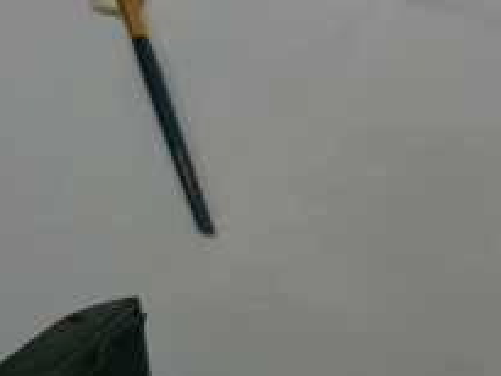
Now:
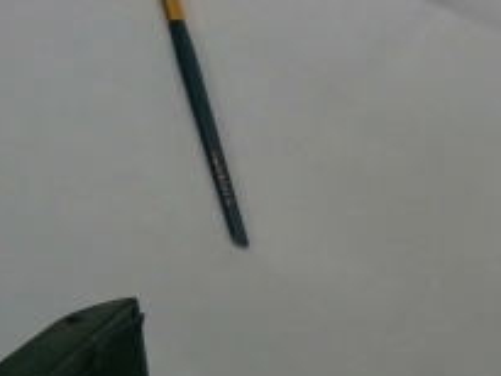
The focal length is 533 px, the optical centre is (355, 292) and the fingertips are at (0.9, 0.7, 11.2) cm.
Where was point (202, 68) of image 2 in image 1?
[166, 78]
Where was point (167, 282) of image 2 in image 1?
[143, 278]
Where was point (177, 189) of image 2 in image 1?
[146, 189]
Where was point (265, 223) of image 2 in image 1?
[231, 214]
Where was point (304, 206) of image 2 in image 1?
[268, 194]
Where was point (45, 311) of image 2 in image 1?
[28, 315]
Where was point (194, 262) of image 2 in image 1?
[166, 257]
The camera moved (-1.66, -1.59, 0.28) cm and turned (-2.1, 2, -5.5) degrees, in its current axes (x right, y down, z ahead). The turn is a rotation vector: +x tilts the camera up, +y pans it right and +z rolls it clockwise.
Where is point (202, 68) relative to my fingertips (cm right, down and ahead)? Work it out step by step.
Match in image 1: (166, 78)
Lens distortion: small
With the camera's turn undone = (166, 78) rotated by (2.1, -2, 5.5) degrees = (165, 33)
Parallax in x = 165 - 202 = -37 px
Pixels from centre = 165 - 355 = -190 px
Depth = (focal length * move right - pixels from centre * move ahead) / parallax = (533 * (-1.66) - (-190) * 0.28) / (-37) = (-884.78 - (-53.2)) / (-37) = -831.58 / (-37) = 22.5 cm
Right of the camera = (x - centre x) * depth / focal length = (202 - 355) * 22.5 / 533 = -6.5 cm
Down from the camera = (y - centre y) * depth / focal length = (68 - 292) * 22.5 / 533 = -9.5 cm
From the fingertips = (right, down, depth) - fingertips = (-6.5, -9.5, 22.5) - (0.9, 0.7, 11.2) = (-7.4, -10.2, 11.3) cm
Would the fingertips close on that exact spot? no
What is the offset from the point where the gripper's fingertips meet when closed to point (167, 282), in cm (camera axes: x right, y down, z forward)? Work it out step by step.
Match in image 1: (143, 278)
Lens distortion: small
With the camera's turn undone = (143, 278) rotated by (2.1, -2, 5.5) degrees = (124, 237)
Parallax in y = 237 - 282 = -45 px
Pixels from centre = 237 - 292 = -55 px
Depth = (focal length * move down - pixels from centre * move ahead) / parallax = (533 * (-1.59) - (-55) * 0.28) / (-45) = (-847.47 - (-15.4)) / (-45) = -832.07 / (-45) = 18.5 cm
Right of the camera = (x - centre x) * depth / focal length = (167 - 355) * 18.5 / 533 = -6.5 cm
Down from the camera = (y - centre y) * depth / focal length = (282 - 292) * 18.5 / 533 = -0.3 cm
From the fingertips = (right, down, depth) - fingertips = (-6.5, -0.3, 18.5) - (0.9, 0.7, 11.2) = (-7.4, -1.0, 7.3) cm
Would the fingertips close on that exact spot? no
